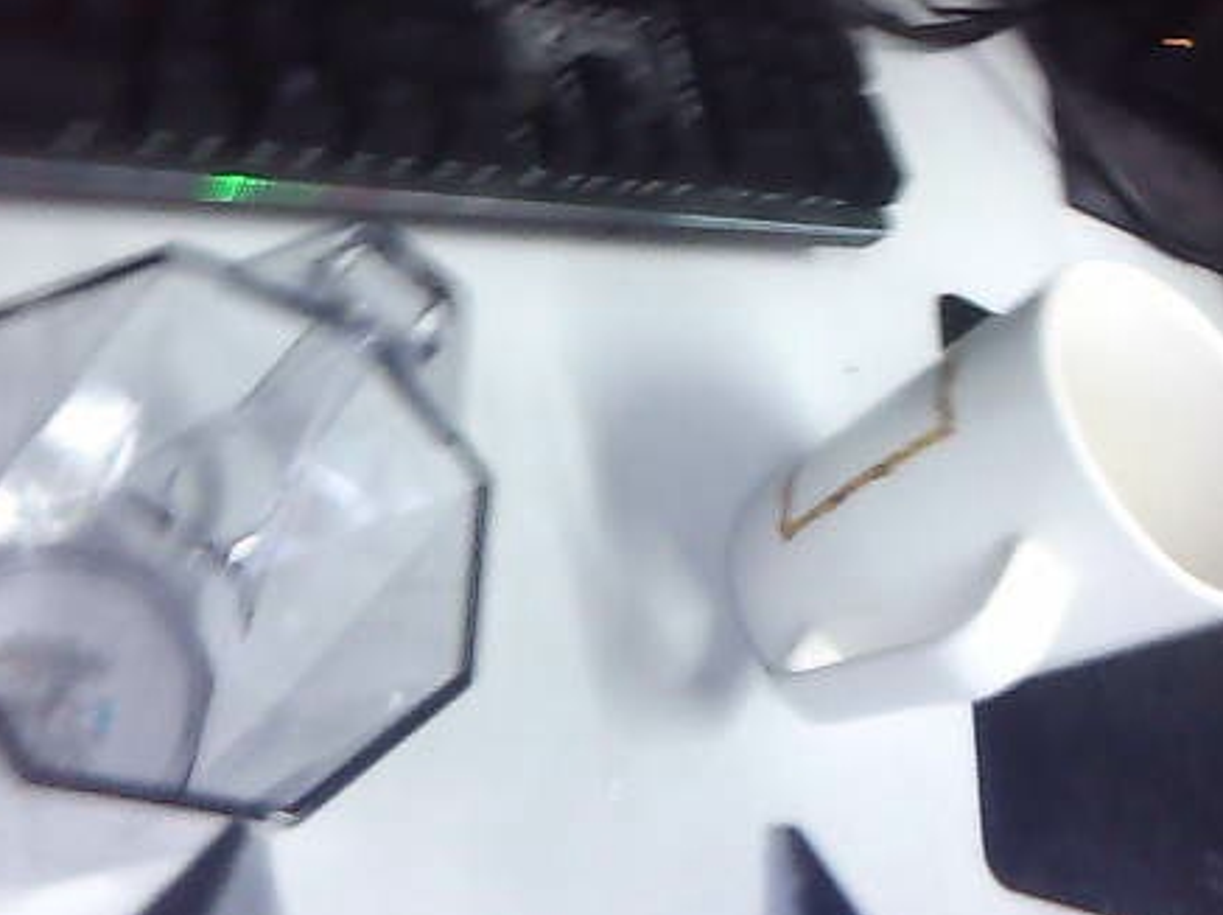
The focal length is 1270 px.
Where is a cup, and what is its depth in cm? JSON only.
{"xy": [1076, 491], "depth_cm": 25.7}
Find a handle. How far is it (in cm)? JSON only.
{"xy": [1000, 639], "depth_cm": 25.2}
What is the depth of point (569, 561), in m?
0.323
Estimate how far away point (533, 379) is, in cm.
34.4
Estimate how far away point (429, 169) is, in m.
0.318
